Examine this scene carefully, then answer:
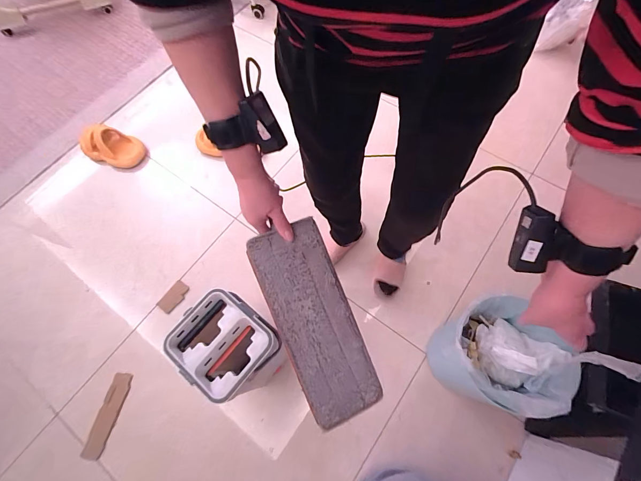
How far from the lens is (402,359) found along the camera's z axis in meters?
1.003

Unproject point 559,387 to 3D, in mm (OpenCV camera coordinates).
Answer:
(495, 303, 651)

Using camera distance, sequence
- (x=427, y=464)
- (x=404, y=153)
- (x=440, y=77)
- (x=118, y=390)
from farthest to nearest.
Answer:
(x=118, y=390) > (x=427, y=464) > (x=404, y=153) > (x=440, y=77)

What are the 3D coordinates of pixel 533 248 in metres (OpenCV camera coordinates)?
(0.222, 0.008, 0.328)

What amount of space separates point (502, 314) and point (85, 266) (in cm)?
140.6

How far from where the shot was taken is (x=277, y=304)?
0.478 meters

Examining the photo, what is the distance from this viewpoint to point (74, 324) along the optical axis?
3.677 ft

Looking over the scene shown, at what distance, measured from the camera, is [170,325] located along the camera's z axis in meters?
1.088

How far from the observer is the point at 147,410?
978mm

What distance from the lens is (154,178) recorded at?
1429mm

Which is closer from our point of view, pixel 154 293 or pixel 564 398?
pixel 564 398

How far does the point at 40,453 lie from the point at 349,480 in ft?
3.008

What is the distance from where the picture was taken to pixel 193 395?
1012 millimetres

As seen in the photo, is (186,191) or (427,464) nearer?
(427,464)

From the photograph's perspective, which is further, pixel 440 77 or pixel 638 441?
pixel 440 77

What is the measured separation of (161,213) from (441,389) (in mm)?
1286

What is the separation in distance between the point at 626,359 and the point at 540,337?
284 millimetres

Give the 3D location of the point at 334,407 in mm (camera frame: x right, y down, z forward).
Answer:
(22, 263, 497)

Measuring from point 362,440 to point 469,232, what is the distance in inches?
30.97

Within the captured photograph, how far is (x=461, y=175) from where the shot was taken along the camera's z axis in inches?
23.18

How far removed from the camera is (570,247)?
12.57 inches

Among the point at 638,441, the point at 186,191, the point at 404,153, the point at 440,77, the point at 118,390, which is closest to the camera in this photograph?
the point at 638,441

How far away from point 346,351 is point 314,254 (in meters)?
0.162
